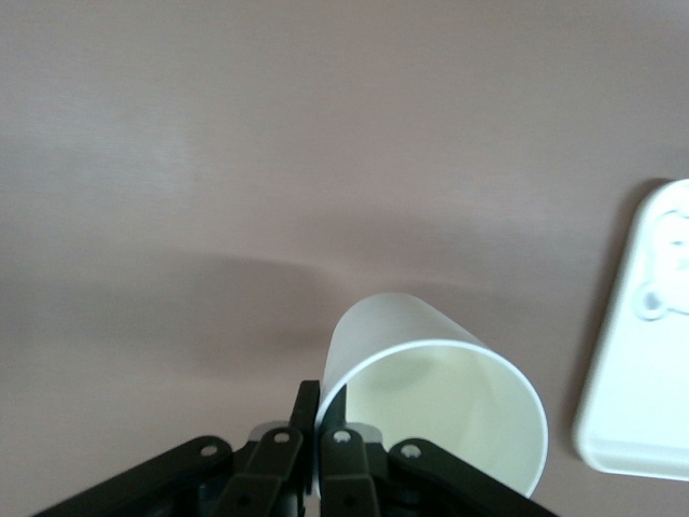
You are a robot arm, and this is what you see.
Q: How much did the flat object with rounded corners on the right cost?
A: Can't tell from the photo
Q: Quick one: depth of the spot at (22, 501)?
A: 26.5 cm
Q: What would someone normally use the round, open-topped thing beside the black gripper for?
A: Holding drinks
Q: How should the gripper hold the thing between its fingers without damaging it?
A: Grip the wall gently, without squeezing hard
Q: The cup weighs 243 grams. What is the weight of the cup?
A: The cup weighs 243 grams.
